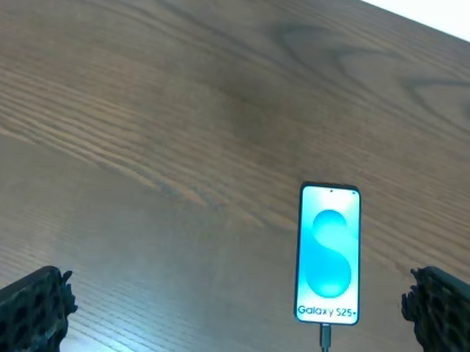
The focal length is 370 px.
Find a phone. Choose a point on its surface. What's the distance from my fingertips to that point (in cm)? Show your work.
Where the fingertips would meet: pixel (233, 289), depth ≈ 9.5 cm
Phone: pixel (330, 202), depth ≈ 44.6 cm
Ahead = object depth - fingertip depth = 44.6 - 9.5 = 35.1 cm
Right of the fingertips ≈ 11.5 cm
Down from the fingertips ≈ 1.9 cm
Total distance = √(ahead² + right² + down²) = √(35.1² + 11.5² + 1.9²) = 37.0 cm
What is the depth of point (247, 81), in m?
0.478
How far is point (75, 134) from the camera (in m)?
0.440
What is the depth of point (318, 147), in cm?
46.9
